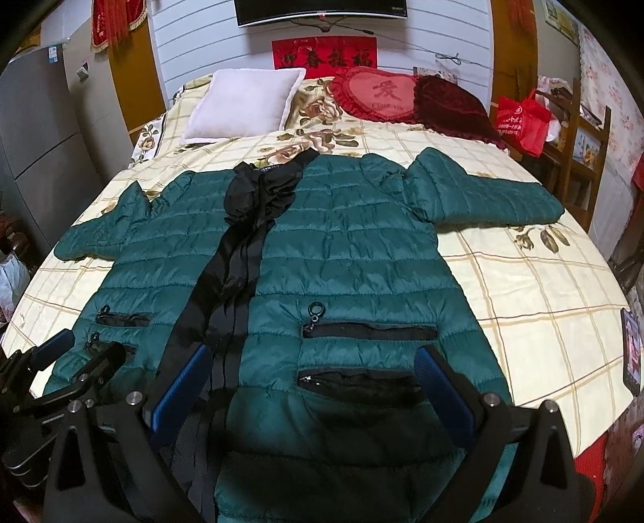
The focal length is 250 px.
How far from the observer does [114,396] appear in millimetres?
138

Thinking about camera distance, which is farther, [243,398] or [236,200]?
[236,200]

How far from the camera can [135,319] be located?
8.24 inches

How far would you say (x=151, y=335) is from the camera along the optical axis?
18.5cm

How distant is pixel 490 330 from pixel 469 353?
0.063 metres

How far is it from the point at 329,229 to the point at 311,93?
94.4cm

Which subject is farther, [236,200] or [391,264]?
[236,200]

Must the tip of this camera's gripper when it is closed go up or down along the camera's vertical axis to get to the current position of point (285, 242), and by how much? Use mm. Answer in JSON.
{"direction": "up", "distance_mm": 71}

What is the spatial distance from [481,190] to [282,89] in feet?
2.548

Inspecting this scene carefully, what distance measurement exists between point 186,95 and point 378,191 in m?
1.025

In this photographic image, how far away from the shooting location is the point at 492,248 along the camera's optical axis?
26.8 cm

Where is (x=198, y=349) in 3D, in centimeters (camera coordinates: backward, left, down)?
(-9.7, 5.0, 3.3)

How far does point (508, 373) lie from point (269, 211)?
1.079 ft

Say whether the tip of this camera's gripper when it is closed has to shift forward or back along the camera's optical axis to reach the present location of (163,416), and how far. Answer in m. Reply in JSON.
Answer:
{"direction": "back", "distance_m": 0.069}

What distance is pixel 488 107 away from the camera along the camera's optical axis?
31.63 inches

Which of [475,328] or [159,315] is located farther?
[159,315]

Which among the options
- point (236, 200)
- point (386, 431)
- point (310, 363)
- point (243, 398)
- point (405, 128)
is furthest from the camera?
point (405, 128)

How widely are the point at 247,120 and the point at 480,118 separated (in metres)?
1.051

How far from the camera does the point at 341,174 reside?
0.372 m

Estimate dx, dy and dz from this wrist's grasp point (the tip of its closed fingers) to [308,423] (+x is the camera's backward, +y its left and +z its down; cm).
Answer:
(-1.0, 0.2, 6.0)

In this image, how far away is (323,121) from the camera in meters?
0.864

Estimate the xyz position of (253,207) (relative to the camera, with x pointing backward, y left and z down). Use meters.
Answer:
(-0.328, 0.080, -0.094)

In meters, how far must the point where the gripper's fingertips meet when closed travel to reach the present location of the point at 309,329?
0.064

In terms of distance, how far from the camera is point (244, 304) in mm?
213

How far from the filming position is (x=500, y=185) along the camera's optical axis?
357 millimetres

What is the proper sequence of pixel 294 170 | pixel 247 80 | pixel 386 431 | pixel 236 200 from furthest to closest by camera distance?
pixel 247 80 > pixel 294 170 > pixel 236 200 > pixel 386 431

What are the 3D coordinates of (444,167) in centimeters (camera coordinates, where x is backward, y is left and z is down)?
(-30.7, -20.1, -16.1)
